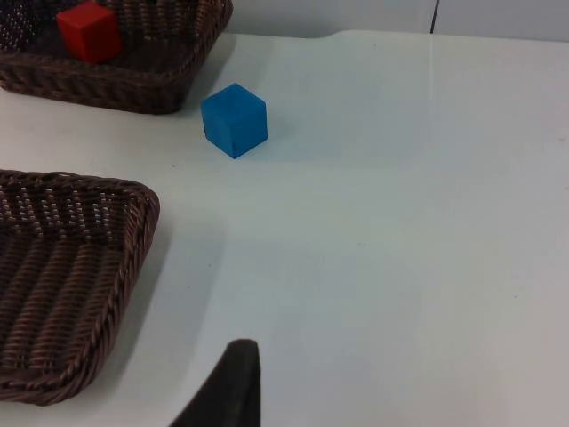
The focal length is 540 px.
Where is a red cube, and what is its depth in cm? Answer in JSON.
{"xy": [90, 30], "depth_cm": 62.5}
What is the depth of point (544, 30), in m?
0.704
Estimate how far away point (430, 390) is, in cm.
40.2
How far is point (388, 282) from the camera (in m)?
0.466
